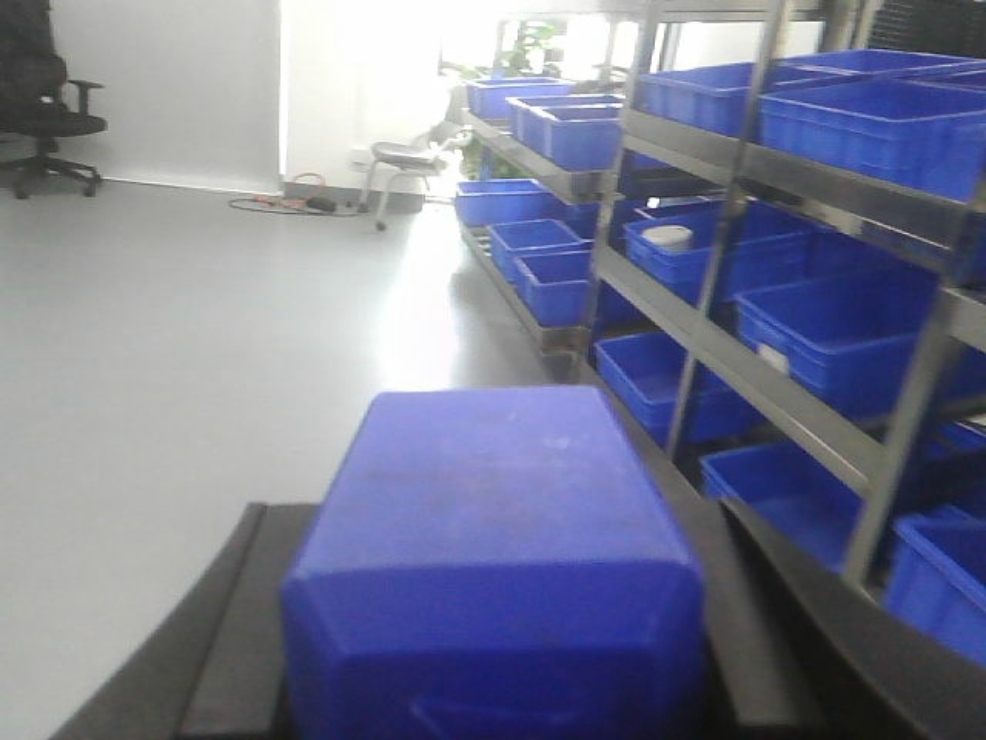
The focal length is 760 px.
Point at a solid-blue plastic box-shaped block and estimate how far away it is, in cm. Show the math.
Location: (495, 578)
Opposite edges: (295, 563), (697, 563)
Apparent size = 697 - 295 = 402 px
True size: about 3.9 cm
Depth = focal length * true size / apparent size = 760 * 3.9 / 402 = 7.4 cm
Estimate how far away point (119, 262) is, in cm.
303.6
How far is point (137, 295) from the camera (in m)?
2.77
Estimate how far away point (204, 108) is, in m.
3.98
